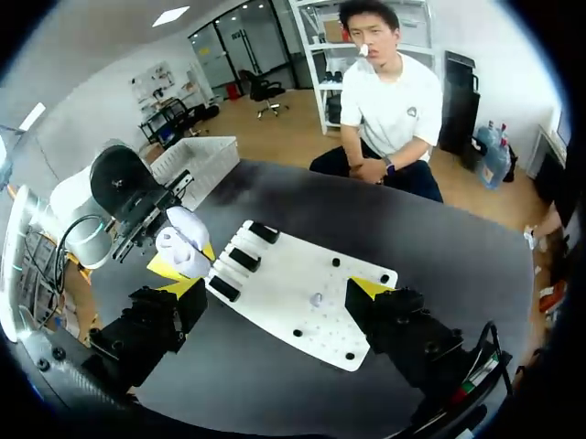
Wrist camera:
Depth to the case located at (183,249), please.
0.13 m.

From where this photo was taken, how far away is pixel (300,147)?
1.89 m.

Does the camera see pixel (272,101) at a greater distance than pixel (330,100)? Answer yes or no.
Yes.

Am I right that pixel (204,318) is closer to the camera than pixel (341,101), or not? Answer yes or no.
Yes.

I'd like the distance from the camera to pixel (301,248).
0.32 m.

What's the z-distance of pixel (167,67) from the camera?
2.60 m.

